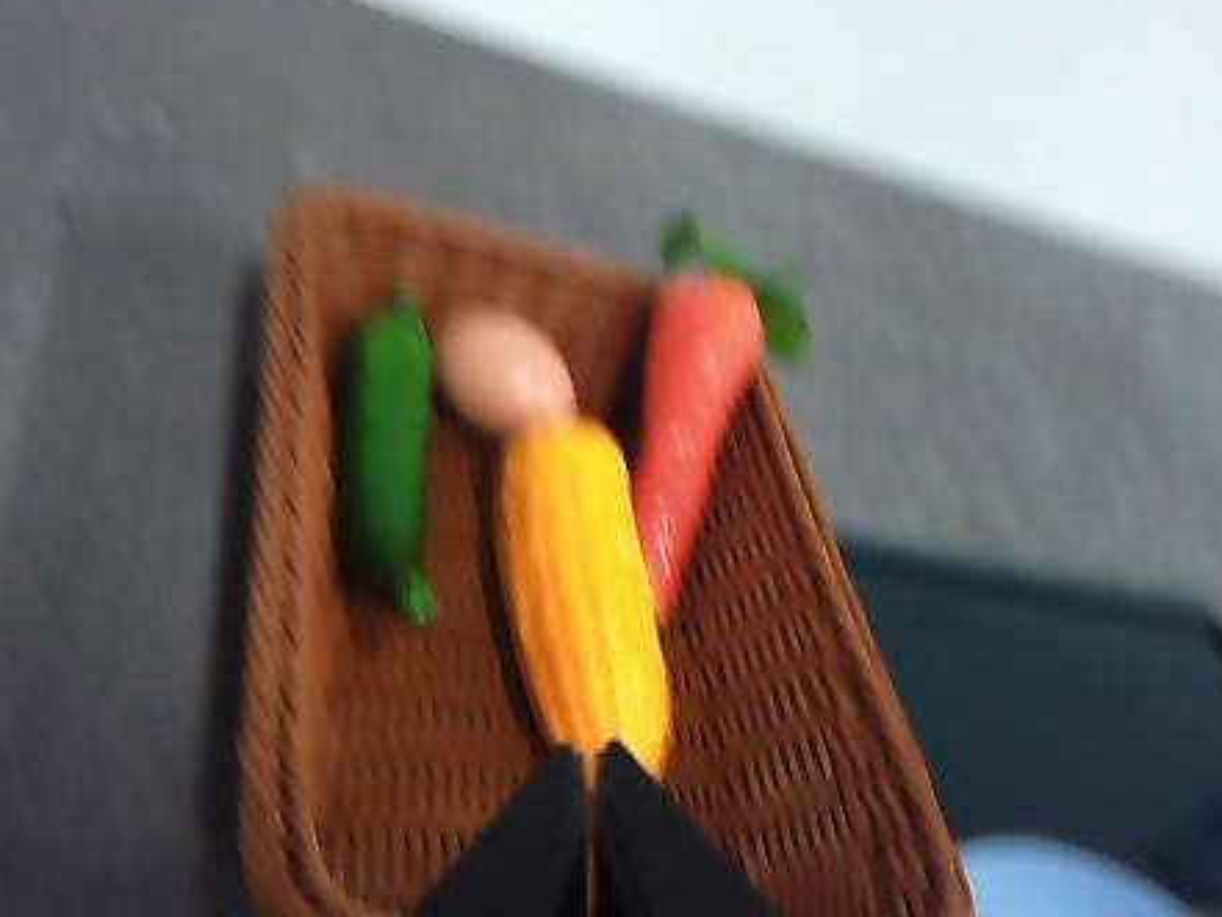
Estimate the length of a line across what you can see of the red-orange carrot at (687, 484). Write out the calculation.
Physical size ≈ 13.1 cm
Edge pixels: (670, 620), (715, 276)
Apparent size = √((715 - 670)² + (620 - 276)²) = 347 px
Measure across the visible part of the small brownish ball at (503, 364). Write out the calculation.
Physical size ≈ 4.4 cm
Edge pixels: (442, 382), (559, 349)
Apparent size = √((559 - 442)² + (382 - 349)²) = 122 px
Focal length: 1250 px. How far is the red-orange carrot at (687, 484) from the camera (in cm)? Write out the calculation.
Distance from the camera = focal length · physical size / apparent size = 1250 · 13.1 / 347 = 47.2 cm
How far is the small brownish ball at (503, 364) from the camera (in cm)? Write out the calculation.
Distance from the camera = focal length · physical size / apparent size = 1250 · 4.4 / 122 = 45.1 cm
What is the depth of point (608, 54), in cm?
78.1
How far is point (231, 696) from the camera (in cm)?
36.1
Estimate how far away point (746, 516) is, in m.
0.452
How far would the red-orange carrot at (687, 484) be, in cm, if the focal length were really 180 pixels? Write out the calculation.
Distance from the camera = focal length · physical size / apparent size = 180 · 13.1 / 347 = 6.8 cm
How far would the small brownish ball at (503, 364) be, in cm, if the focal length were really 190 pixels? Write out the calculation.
Distance from the camera = focal length · physical size / apparent size = 190 · 4.4 / 122 = 6.9 cm
